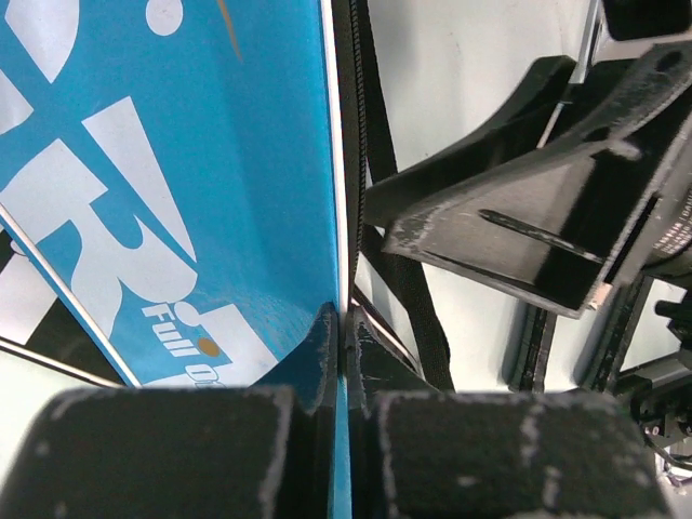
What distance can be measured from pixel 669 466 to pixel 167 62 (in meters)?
0.644

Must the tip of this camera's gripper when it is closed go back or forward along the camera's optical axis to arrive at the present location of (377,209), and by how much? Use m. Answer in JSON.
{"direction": "forward", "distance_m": 0.037}

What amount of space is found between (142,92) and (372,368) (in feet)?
0.483

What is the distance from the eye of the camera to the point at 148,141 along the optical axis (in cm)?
17.5

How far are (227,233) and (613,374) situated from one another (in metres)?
0.405

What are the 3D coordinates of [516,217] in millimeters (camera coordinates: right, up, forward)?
(62, 17, 157)

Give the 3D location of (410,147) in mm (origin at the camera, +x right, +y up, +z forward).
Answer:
(45, 85, 313)

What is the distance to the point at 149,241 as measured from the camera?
0.196 meters

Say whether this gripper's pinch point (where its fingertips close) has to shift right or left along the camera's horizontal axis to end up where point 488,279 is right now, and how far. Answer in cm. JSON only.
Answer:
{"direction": "right", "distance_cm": 5.5}

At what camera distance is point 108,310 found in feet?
0.717

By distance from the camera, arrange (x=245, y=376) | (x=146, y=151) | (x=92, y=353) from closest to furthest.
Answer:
(x=146, y=151), (x=245, y=376), (x=92, y=353)

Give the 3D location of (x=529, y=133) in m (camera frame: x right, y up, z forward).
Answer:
(0.083, 0.060, 0.194)

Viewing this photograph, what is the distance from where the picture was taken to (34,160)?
0.193 meters

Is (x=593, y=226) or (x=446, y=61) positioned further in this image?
(x=446, y=61)

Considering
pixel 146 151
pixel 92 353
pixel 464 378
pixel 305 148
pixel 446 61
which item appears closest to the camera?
pixel 305 148

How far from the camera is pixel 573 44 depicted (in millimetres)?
362

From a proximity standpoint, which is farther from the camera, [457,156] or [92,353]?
[92,353]

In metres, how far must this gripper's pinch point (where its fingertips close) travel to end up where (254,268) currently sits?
0.052

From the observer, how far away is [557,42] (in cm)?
35.4

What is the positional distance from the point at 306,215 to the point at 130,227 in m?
0.097

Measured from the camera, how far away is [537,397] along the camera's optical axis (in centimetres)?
3.4

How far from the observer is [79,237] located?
0.205m

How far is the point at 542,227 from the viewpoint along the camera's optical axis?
0.161 metres

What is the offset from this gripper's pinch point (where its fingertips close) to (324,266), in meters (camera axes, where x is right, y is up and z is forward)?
(-0.007, 0.016, 0.003)

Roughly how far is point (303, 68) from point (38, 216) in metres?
0.159

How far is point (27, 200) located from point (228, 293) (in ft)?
0.361
